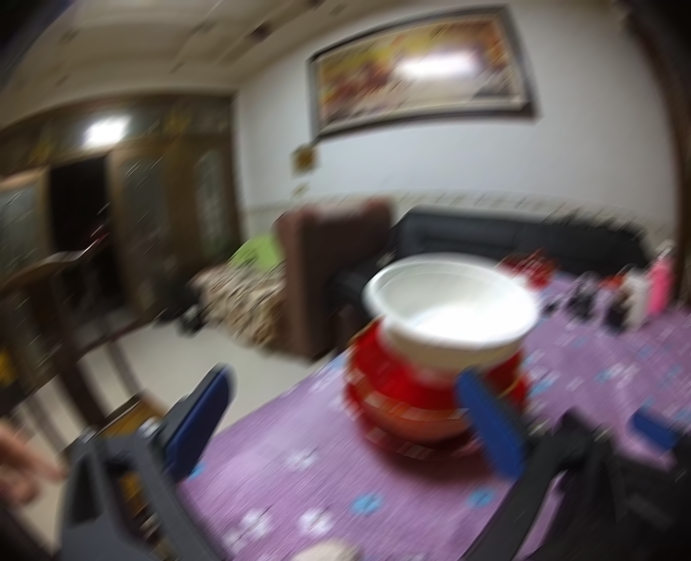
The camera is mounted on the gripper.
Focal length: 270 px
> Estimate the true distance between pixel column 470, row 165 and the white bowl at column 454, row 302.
roughly 1.7 m
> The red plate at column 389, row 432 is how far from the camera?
roughly 0.2 m
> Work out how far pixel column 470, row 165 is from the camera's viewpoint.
roughly 1.5 m
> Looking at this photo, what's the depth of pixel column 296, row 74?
roughly 2.0 m
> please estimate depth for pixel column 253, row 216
roughly 3.1 m
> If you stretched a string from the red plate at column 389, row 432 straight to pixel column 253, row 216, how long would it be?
roughly 3.3 m
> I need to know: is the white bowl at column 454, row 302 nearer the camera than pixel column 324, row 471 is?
nope
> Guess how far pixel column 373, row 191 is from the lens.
roughly 2.1 m
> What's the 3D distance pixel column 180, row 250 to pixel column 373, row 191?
roughly 2.2 m
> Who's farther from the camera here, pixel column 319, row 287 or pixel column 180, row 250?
pixel column 180, row 250
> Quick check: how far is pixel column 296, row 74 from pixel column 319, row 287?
roughly 2.3 m
